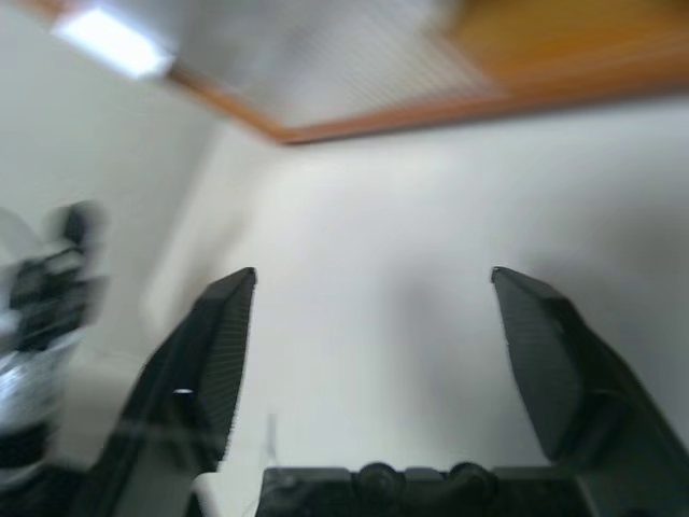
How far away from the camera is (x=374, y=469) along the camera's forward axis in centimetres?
6.7

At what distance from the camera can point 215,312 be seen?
0.267ft

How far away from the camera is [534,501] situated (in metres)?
0.062

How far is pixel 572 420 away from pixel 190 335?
2.67 inches

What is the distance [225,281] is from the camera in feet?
0.317

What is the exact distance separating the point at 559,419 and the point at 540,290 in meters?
0.027

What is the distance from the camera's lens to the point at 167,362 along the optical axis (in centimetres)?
7.1

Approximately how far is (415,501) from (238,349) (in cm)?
4.6

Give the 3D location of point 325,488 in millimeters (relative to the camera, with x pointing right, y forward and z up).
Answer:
(-2, 65, -36)

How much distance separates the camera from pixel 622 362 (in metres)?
0.072

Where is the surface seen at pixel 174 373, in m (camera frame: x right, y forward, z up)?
(-0.027, 0.069, -0.019)

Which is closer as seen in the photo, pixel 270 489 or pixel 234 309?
pixel 270 489

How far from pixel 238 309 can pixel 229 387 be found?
0.017 m

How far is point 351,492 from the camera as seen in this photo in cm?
6.5

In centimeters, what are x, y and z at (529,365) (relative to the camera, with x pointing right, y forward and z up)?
(4.0, 8.8, -2.2)

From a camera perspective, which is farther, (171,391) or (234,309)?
(234,309)

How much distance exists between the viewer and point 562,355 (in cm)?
7.5

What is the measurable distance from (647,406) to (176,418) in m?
0.073

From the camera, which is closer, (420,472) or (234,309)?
(420,472)

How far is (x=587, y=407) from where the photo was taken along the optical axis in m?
0.069
